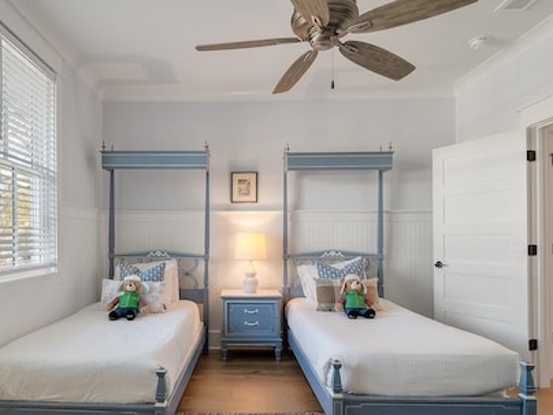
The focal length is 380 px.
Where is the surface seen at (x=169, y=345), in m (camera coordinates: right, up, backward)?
(-0.68, -0.87, -2.25)

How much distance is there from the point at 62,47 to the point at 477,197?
3.93 meters

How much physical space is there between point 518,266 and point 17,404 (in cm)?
380

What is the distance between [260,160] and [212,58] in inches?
49.8

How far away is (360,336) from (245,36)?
8.02 ft

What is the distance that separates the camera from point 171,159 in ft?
12.6

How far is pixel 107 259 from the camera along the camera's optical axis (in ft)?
13.3

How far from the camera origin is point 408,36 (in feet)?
11.0

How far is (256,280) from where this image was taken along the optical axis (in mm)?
4052

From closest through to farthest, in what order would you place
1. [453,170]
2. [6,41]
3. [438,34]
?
1. [6,41]
2. [438,34]
3. [453,170]

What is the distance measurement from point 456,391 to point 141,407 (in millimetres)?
1764

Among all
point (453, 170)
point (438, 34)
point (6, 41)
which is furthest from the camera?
point (453, 170)

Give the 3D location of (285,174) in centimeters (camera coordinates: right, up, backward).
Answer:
(7, 35, -426)

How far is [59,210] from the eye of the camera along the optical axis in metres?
3.03

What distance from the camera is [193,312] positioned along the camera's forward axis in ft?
11.0

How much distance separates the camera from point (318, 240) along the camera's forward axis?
436cm

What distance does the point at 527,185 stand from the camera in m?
3.48

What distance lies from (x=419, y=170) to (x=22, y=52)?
403cm

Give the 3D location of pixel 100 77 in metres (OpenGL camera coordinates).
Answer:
(-1.81, 1.32, -3.77)

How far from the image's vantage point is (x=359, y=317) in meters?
3.23

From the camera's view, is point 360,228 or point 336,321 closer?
point 336,321

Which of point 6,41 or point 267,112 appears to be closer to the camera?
point 6,41

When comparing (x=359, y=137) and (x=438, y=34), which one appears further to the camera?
(x=359, y=137)
